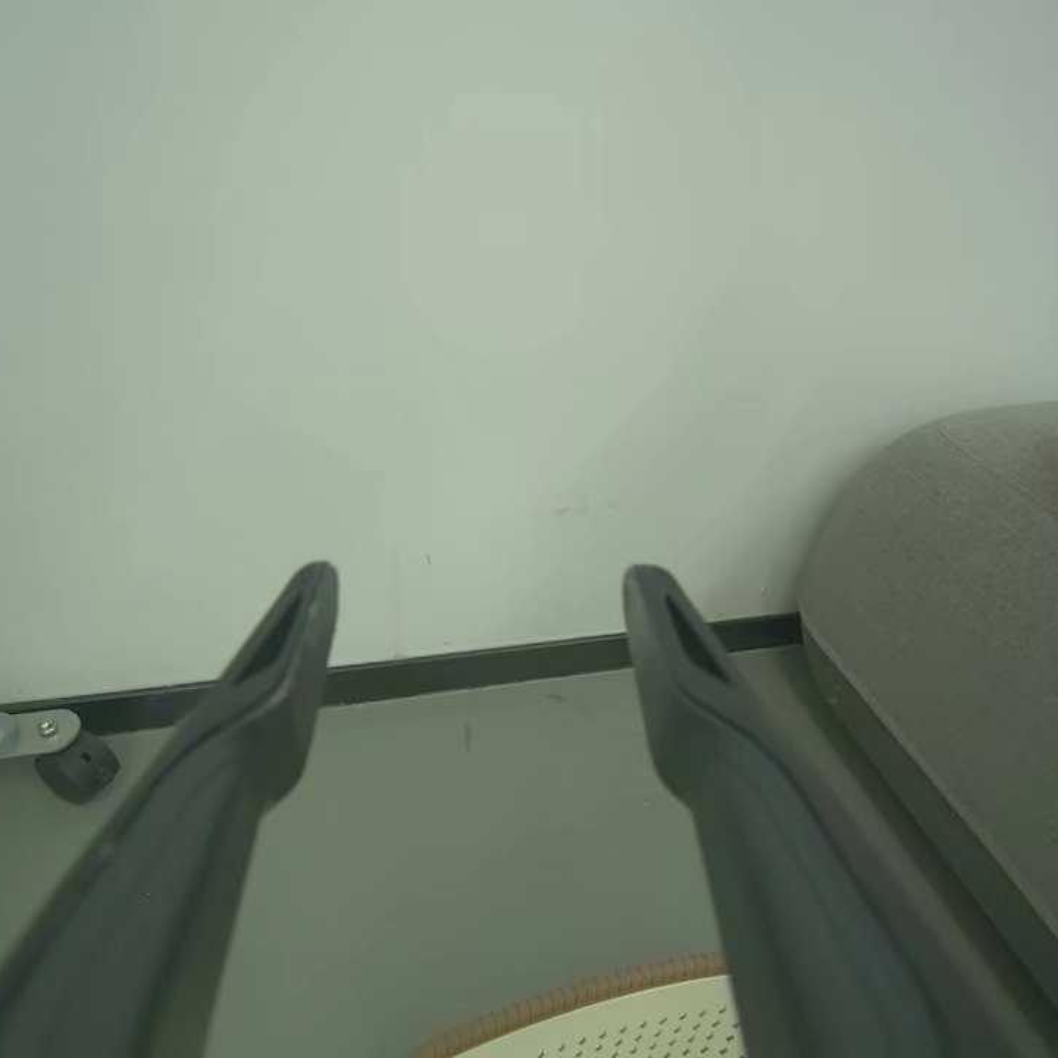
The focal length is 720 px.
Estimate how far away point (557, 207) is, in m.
0.479
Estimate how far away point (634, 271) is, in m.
0.518
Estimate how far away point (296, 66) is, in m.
0.399
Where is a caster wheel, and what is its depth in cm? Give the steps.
Pixel: (77, 769)
Endpoints: (50, 788), (110, 748)
Apparent size = √((110 − 50)² + (788 − 748)²) = 72 px
True size ≈ 5.6 cm
Distance = focal length × true size / apparent size = 720 × 5.6 / 72 = 56.0 cm
